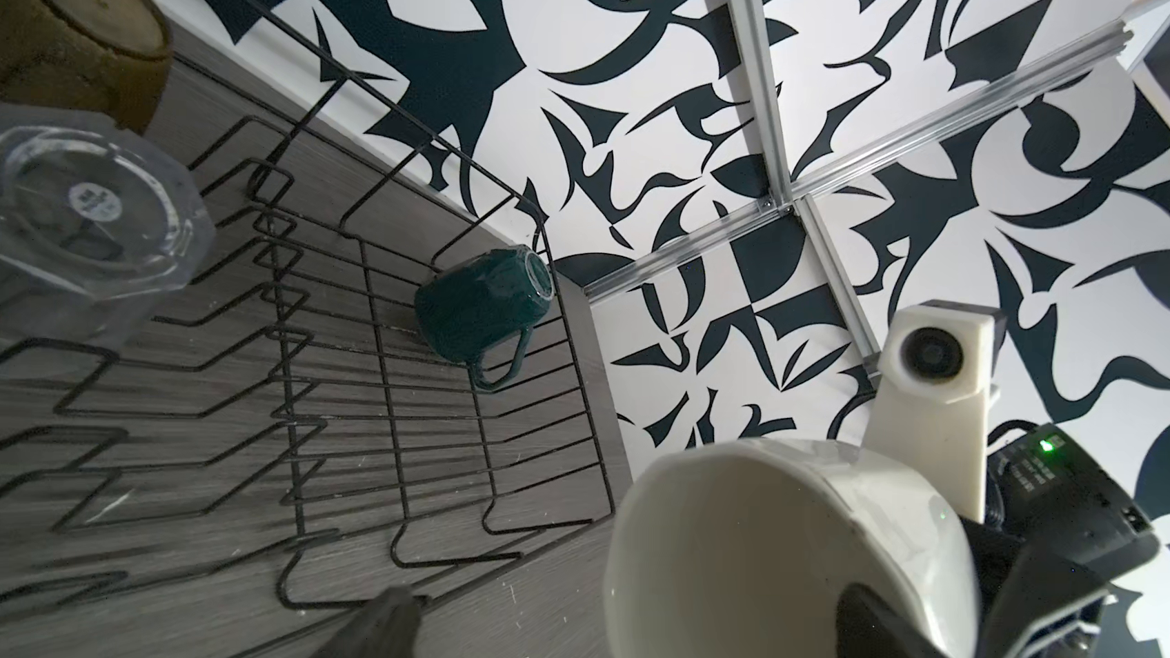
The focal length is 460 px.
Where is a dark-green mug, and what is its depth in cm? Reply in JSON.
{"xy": [483, 303], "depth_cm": 41.4}
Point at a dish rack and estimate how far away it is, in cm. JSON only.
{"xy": [193, 496], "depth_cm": 25.7}
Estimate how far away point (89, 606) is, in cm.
21.1
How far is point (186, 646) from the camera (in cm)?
23.6
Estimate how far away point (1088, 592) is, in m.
0.137
